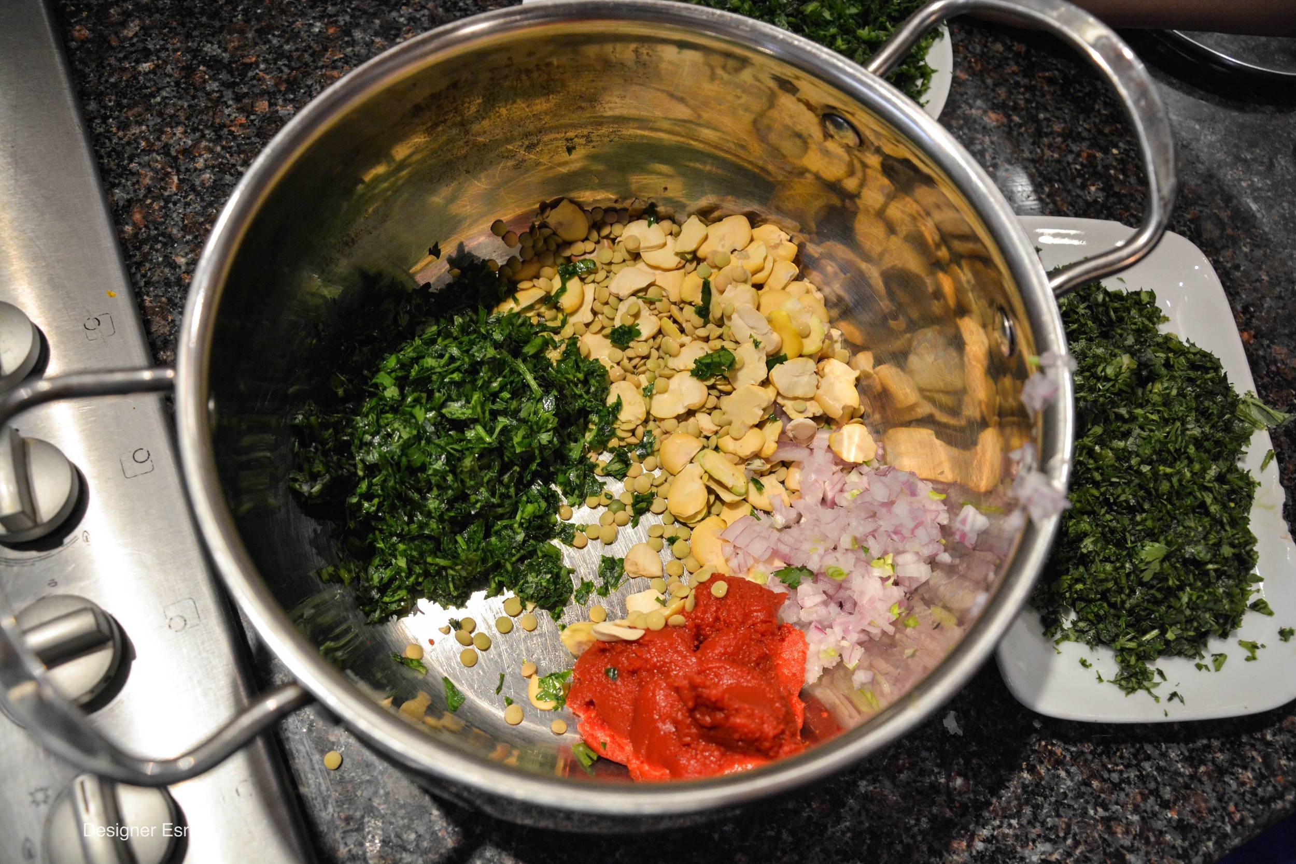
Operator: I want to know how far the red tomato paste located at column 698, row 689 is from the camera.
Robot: 31.1 centimeters
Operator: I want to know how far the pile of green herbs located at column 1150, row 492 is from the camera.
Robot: 34.2 centimeters
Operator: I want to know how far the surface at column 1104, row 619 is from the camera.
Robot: 33.7 centimeters
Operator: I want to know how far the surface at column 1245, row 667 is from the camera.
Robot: 34.0 centimeters
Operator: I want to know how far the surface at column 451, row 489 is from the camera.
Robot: 34.4 centimeters
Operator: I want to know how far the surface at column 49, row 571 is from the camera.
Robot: 29.9 centimeters
